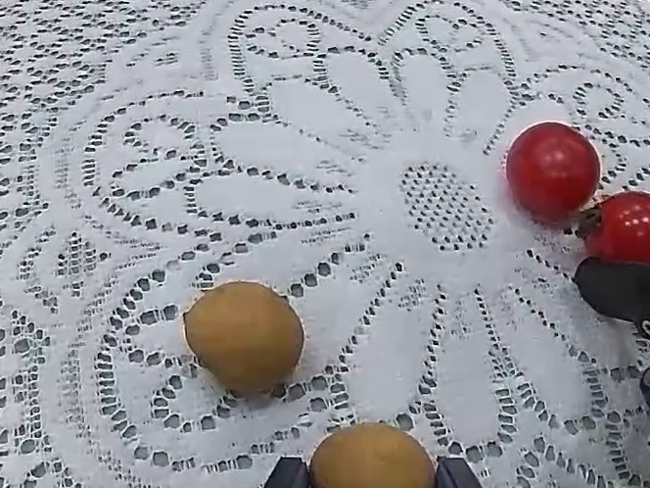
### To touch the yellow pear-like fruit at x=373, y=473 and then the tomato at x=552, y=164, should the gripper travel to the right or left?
Right

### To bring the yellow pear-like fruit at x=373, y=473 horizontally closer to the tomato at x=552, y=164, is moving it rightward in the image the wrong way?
No

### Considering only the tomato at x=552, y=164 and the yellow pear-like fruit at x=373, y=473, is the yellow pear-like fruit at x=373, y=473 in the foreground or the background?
The foreground

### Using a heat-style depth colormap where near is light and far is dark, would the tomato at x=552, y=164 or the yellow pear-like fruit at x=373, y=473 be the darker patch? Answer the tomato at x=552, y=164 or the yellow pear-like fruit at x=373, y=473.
The tomato

